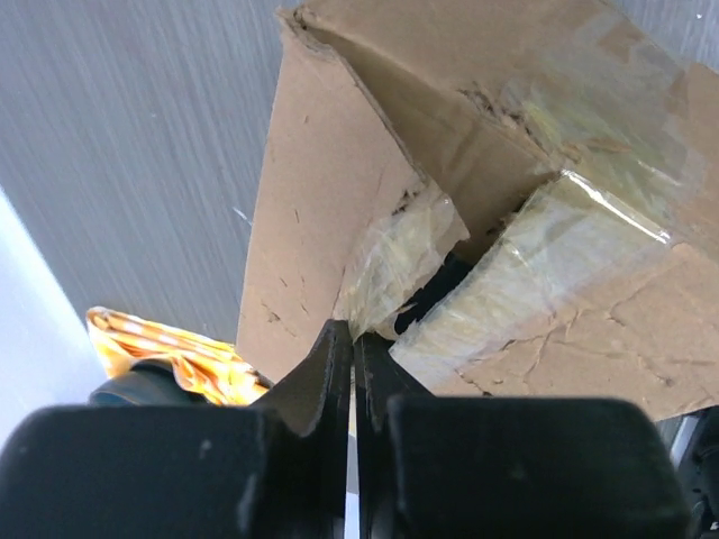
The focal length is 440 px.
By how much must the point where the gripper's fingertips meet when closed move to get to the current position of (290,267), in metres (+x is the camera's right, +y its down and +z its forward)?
(-0.025, -0.020, 0.029)

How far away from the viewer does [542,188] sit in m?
0.110

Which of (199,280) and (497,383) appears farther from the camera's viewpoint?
(199,280)

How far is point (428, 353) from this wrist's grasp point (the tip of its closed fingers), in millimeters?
28

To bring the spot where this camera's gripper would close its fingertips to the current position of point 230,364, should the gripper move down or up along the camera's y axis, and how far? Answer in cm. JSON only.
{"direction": "down", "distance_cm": 9.0}

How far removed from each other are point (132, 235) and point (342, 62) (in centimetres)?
42.9

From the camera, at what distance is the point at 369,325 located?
128 millimetres

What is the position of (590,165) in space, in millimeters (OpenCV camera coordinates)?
(57, -27, 109)

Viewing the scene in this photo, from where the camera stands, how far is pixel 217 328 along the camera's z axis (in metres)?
0.507

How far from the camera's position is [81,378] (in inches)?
25.56

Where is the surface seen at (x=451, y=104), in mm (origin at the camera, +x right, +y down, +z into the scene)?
(23, -43, 112)

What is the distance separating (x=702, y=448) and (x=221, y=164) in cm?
46.3

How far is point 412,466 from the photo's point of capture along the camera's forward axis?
0.033 metres

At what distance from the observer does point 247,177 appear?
37.4 cm

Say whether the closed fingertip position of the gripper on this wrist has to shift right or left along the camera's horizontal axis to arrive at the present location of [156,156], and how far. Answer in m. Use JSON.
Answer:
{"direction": "left", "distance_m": 0.181}

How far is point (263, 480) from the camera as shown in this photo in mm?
31

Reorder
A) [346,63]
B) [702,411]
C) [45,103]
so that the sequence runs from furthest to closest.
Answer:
[45,103] > [702,411] > [346,63]

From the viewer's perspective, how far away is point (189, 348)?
0.526 m

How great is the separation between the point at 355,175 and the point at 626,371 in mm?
104

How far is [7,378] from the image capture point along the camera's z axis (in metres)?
0.555

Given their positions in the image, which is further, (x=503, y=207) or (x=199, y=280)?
(x=199, y=280)

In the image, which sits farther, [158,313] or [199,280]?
[158,313]

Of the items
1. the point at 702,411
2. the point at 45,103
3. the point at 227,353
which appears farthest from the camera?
the point at 227,353

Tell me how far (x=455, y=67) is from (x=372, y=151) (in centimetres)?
3.2

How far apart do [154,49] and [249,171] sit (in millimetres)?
114

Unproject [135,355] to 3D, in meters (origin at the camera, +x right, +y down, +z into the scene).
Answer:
(-0.277, 0.103, 0.540)

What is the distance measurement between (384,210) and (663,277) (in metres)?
0.074
